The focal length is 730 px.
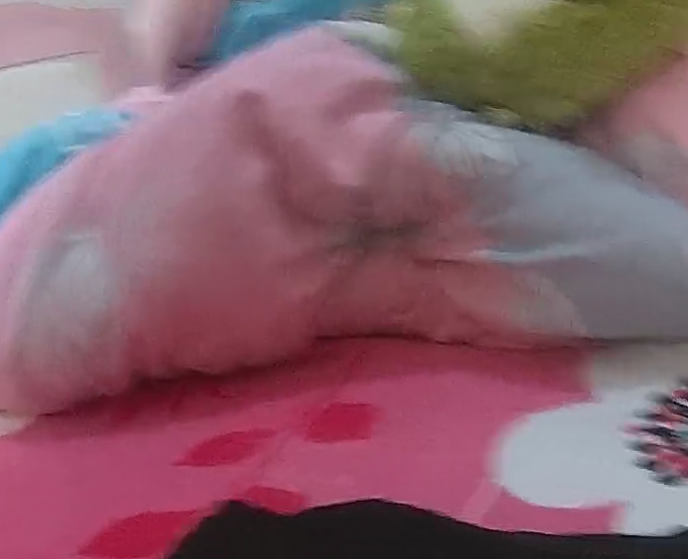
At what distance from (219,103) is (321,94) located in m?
0.06

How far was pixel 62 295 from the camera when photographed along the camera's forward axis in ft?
1.48

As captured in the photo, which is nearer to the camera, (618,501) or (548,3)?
(618,501)

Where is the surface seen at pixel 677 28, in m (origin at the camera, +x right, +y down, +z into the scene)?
(0.163, -0.137, 0.339)

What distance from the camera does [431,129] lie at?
1.302ft

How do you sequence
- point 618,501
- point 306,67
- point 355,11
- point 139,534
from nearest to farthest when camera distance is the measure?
1. point 618,501
2. point 139,534
3. point 306,67
4. point 355,11

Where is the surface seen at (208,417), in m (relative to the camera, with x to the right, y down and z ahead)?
(-0.086, 0.084, 0.455)

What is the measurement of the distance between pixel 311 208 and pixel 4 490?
0.840 feet

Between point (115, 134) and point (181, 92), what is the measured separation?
5.9 centimetres

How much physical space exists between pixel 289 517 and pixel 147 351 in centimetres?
20.0

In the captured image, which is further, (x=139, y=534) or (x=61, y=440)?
(x=61, y=440)

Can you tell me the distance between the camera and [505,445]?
0.34 meters

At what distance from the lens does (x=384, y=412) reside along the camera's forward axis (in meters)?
0.41

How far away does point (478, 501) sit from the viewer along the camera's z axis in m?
0.31

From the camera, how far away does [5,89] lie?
1.35 m

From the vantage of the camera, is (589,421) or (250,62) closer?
(589,421)

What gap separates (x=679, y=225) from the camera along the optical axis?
343 millimetres

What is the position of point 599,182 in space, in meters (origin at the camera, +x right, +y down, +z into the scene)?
(0.127, -0.053, 0.360)

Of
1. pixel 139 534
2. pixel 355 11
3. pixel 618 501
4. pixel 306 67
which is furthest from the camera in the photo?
pixel 355 11

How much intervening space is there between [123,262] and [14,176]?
22.9cm

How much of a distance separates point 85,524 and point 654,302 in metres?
0.32

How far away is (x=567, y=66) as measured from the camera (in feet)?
1.19

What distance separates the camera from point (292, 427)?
416mm
